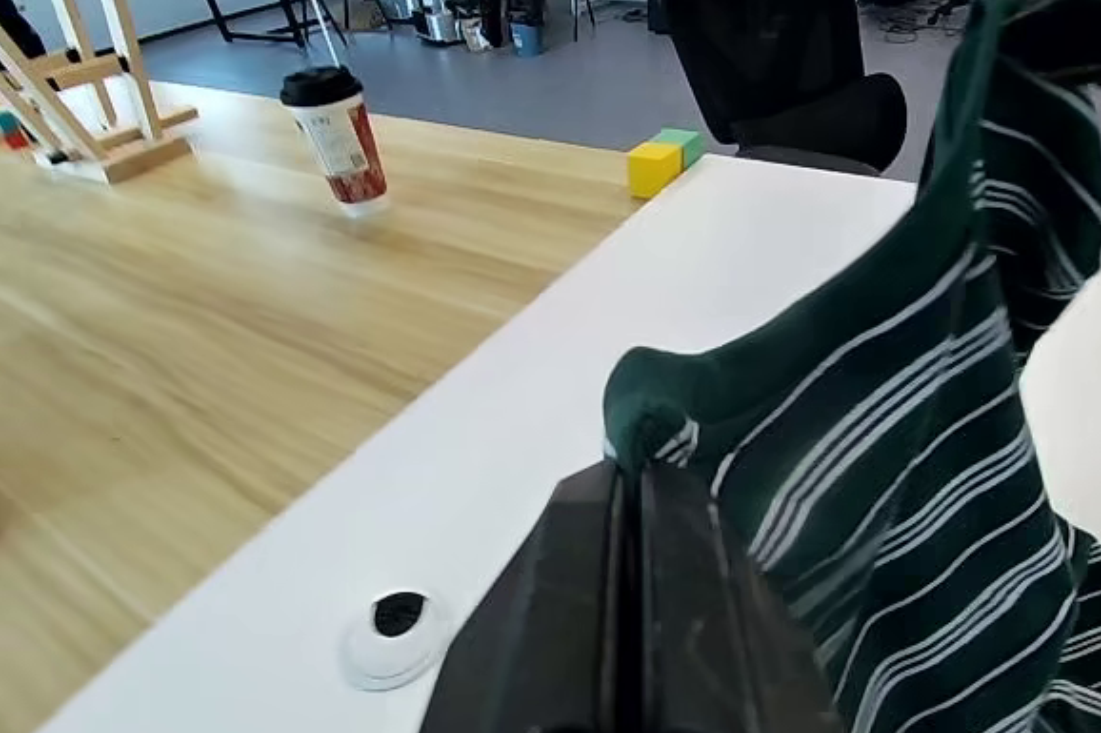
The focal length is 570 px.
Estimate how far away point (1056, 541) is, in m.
0.162
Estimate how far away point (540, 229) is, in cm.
60.8
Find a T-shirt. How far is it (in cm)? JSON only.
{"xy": [905, 492], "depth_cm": 13.5}
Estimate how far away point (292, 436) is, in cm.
41.2
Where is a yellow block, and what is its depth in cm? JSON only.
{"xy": [658, 166], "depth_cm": 64.0}
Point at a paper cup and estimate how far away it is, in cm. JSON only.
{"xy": [336, 134], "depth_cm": 59.6}
